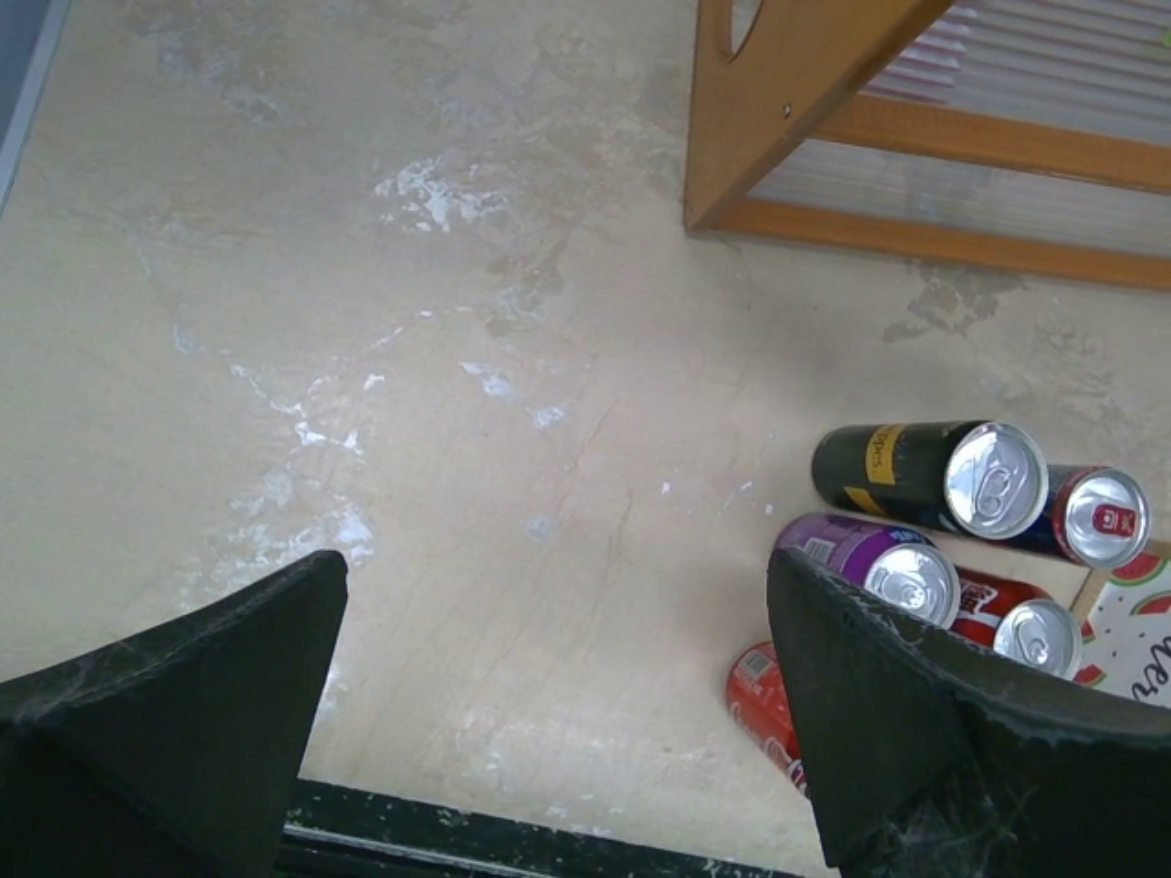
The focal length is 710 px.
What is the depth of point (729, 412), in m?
0.46
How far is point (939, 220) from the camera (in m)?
0.49
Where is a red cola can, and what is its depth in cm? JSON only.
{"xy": [1010, 617], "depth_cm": 36.8}
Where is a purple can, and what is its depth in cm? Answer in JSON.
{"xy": [891, 562], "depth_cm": 36.1}
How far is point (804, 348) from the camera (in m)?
0.47
